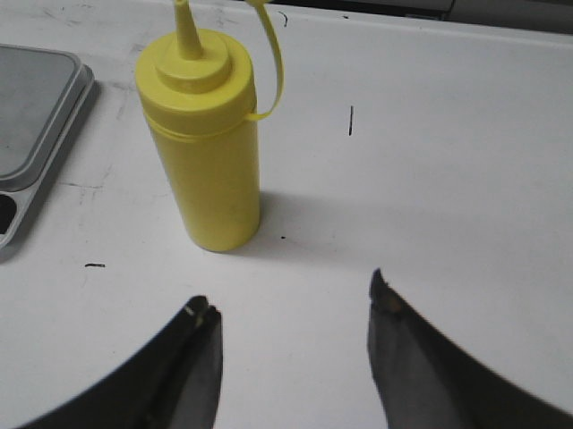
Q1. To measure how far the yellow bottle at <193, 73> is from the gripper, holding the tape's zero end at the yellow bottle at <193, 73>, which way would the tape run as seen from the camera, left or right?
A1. right

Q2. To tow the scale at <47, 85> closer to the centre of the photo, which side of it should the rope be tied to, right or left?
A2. right

